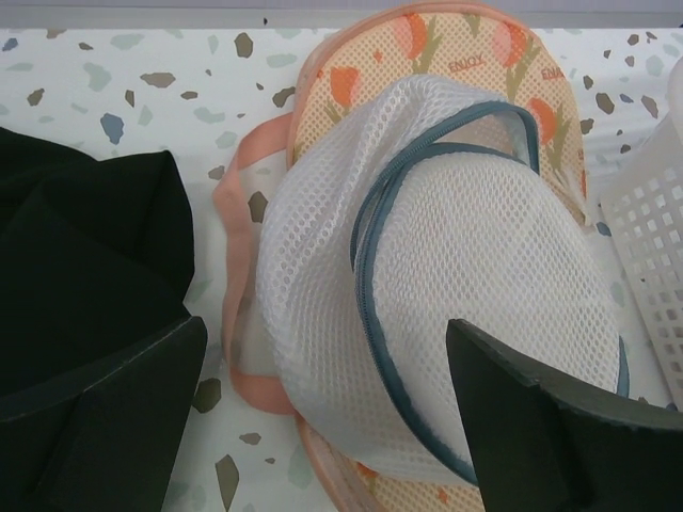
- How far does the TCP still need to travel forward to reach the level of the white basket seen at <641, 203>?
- 10.7 centimeters
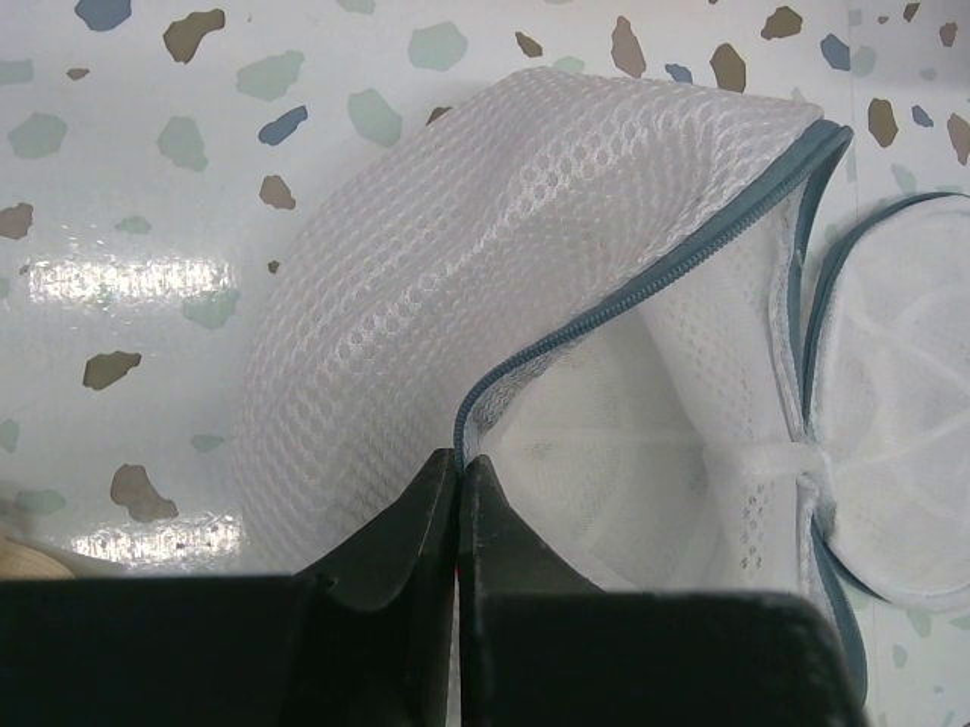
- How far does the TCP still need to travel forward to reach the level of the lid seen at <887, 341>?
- 7.7 centimeters
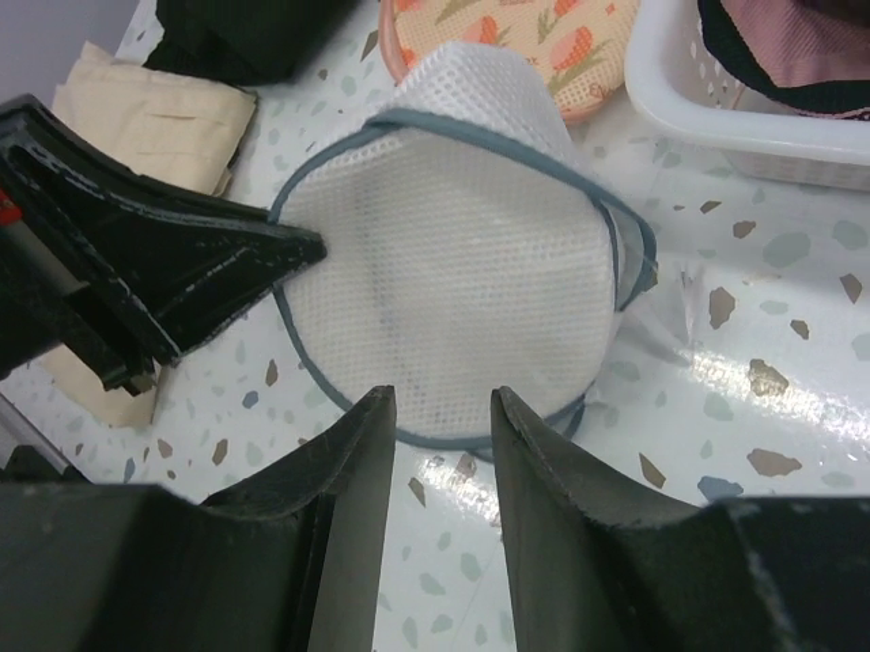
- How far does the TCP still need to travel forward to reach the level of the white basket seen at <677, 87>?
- 11.5 centimeters
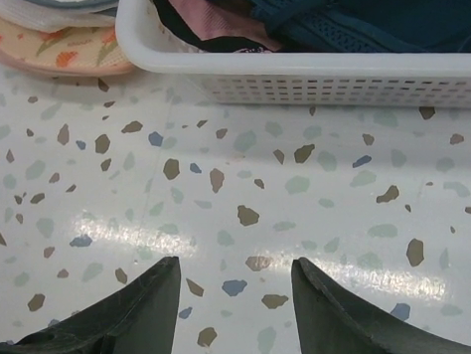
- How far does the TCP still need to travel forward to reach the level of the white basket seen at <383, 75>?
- 11.7 centimeters
